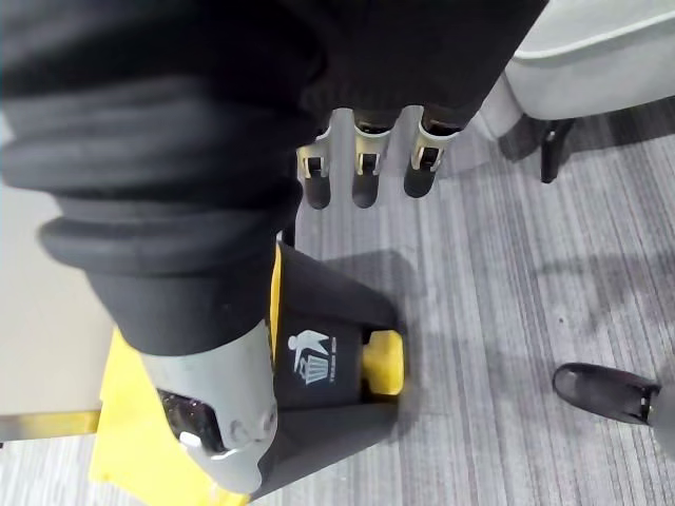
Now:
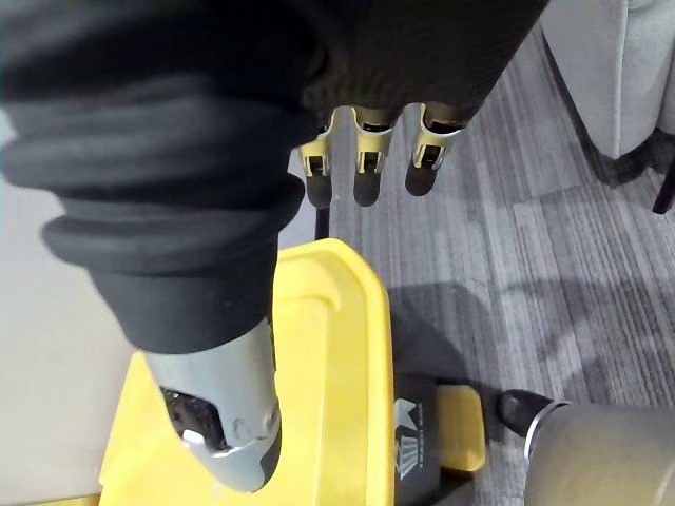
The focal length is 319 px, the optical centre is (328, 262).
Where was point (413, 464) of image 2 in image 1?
[322, 377]
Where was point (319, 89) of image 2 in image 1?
on the gripper
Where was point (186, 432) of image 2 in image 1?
on the gripper
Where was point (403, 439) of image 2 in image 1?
[311, 357]
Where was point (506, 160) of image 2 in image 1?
hidden
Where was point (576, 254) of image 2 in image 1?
[481, 221]
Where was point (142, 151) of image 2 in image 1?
on the gripper
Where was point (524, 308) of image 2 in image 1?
[441, 268]
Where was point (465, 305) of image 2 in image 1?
[399, 267]
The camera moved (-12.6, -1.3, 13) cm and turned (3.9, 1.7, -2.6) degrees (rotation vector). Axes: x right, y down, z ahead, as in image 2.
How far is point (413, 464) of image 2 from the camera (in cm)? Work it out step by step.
Same point in image 1: (322, 377)
Lens distortion: small
Without the rotation = (322, 377) rotated by (-3.9, -1.7, 2.6) degrees = (306, 402)
Parallax in x = 306 - 413 = -107 px
Pixels from centre = 306 - 328 = -22 px
Depth = (focal length * move right - pixels from centre * move ahead) / parallax = (319 * (-12.6) - (-22) * 13) / (-107) = (-4019.4 - (-286)) / (-107) = -3733.4 / (-107) = 34.9 cm
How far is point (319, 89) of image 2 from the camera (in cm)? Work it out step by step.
Same point in image 1: it moves with the camera, so can't triangulate
Estimated depth ~ 7.3 cm
